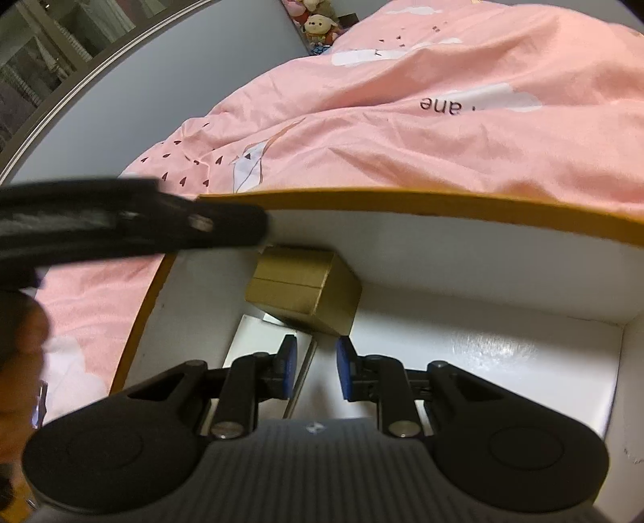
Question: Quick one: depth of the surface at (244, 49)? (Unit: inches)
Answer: Estimated at 49.6 in.

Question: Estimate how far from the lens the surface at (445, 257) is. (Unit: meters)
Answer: About 0.150 m from the camera.

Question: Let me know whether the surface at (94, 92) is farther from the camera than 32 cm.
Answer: Yes

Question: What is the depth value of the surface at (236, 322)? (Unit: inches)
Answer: The surface at (236, 322) sits about 9.5 in away.

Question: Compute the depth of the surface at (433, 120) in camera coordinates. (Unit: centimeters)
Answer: The surface at (433, 120) sits about 25.7 cm away.

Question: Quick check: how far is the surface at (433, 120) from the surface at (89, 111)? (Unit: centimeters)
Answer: 127.9 cm

